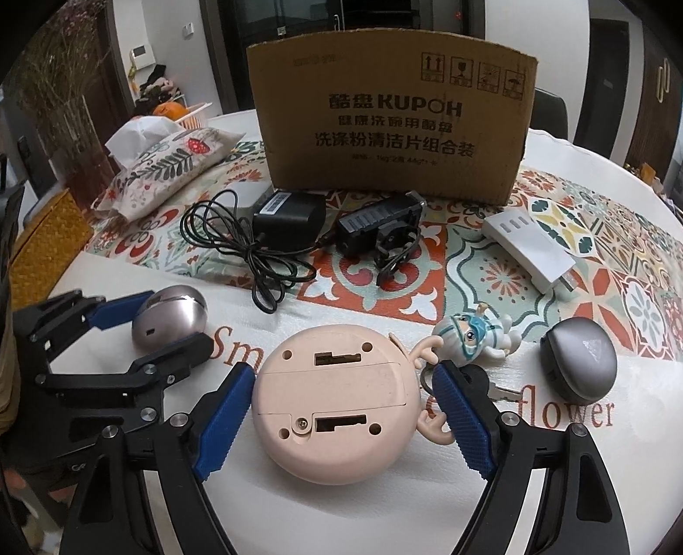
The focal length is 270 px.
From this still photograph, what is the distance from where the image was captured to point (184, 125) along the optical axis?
404 mm

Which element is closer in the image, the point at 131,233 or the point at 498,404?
the point at 498,404

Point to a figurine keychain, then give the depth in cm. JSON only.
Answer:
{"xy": [474, 338], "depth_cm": 11.5}

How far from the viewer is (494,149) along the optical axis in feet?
0.575

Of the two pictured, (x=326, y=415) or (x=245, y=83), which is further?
(x=245, y=83)

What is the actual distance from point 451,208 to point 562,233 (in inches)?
4.92

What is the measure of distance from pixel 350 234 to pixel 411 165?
0.094 metres

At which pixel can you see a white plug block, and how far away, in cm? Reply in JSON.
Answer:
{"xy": [528, 250], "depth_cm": 16.1}

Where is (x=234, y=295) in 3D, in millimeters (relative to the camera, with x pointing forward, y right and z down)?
(177, -75, 12)

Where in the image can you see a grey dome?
(578, 363)

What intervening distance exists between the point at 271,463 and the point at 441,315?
0.414ft

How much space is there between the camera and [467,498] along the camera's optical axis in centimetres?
8.4

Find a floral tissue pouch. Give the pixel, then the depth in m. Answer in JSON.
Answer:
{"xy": [164, 171], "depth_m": 0.271}

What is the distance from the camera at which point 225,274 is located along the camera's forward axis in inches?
7.53

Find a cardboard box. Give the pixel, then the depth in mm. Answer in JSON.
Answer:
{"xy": [391, 119], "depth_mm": 180}

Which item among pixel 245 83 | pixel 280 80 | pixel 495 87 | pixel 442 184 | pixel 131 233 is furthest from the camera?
pixel 245 83

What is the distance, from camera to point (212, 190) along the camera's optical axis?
0.291 m

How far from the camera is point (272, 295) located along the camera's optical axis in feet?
0.544

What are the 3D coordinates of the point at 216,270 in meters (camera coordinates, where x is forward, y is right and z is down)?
(0.195, -0.098, -0.006)

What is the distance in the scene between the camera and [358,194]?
24.4cm

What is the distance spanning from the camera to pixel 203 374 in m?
0.139

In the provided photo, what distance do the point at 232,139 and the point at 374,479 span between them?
16.97 inches
